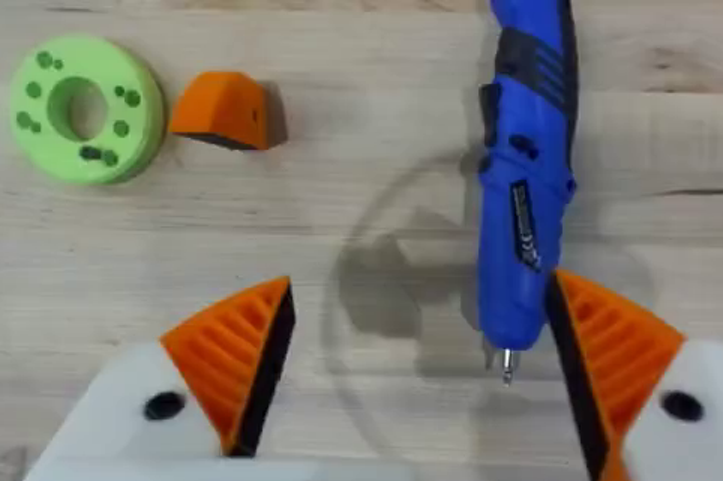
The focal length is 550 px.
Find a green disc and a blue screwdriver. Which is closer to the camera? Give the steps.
Green disc: pixel (78, 62), depth ≈ 32.9 cm
Blue screwdriver: pixel (528, 99), depth ≈ 29.8 cm
Compare the depths: 29.8 < 32.9
Closer: blue screwdriver
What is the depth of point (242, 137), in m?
0.30
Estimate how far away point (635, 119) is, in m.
0.33
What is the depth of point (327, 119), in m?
0.34
